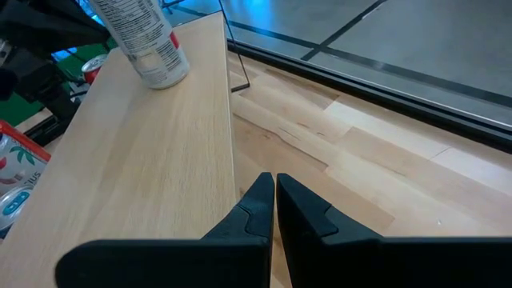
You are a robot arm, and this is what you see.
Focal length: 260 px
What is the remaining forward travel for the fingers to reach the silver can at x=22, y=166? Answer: Around 19.2 centimetres forward.
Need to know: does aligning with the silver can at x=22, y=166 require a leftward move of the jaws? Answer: yes
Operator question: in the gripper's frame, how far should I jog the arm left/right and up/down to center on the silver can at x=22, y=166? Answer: Go 30.0 centimetres left and 8.7 centimetres down.
